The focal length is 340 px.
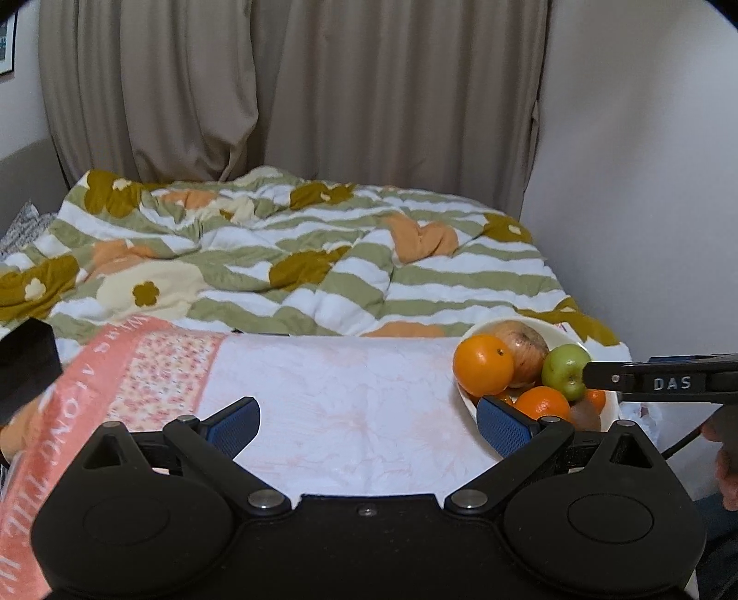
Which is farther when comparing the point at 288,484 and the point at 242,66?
the point at 242,66

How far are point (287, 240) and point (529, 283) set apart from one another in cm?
66.3

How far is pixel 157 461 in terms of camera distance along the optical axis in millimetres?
85

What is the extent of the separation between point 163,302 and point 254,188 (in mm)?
611

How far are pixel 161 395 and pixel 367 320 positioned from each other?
447mm

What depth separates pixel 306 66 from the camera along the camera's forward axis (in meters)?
1.014

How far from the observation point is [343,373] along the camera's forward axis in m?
0.361

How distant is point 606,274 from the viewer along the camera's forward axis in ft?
2.737

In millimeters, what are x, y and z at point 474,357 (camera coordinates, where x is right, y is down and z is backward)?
(93, 32, -292)

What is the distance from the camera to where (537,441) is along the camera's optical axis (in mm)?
84

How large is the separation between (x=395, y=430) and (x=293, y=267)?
55.8cm

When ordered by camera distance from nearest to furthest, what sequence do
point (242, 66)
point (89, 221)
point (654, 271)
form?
1. point (654, 271)
2. point (89, 221)
3. point (242, 66)

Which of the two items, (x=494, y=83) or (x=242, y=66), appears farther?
(x=494, y=83)

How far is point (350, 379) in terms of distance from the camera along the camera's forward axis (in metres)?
0.356

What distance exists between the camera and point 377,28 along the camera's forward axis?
940mm

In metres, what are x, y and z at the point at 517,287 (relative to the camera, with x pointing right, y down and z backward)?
(0.383, -0.088, -0.826)

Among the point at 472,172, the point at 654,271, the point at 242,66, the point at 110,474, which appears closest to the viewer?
the point at 110,474

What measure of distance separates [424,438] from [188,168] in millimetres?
1363

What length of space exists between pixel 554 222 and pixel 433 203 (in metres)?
0.460

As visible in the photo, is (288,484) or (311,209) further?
(311,209)

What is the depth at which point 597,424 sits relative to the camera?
0.911 ft

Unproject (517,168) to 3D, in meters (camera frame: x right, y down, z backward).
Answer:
(0.617, -0.634, -1.229)

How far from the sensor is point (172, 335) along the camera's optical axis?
377 millimetres
